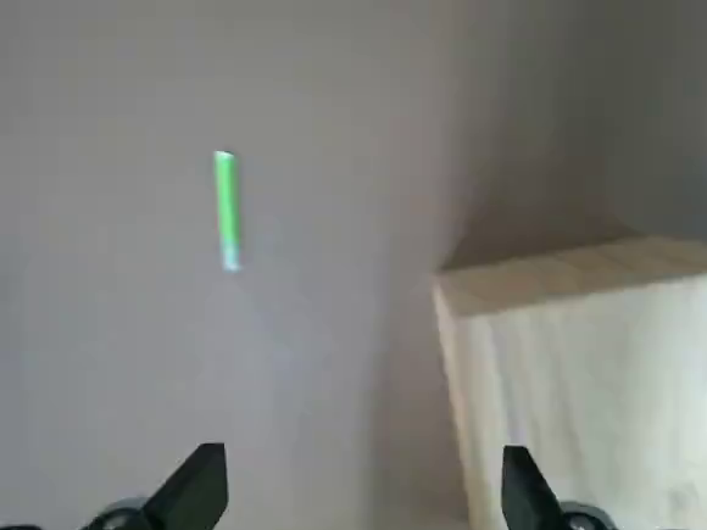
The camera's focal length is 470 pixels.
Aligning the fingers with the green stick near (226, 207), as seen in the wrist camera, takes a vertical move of 10.5 cm up.
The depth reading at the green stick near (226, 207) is 52.9 cm.
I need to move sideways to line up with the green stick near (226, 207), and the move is 18.4 cm left.
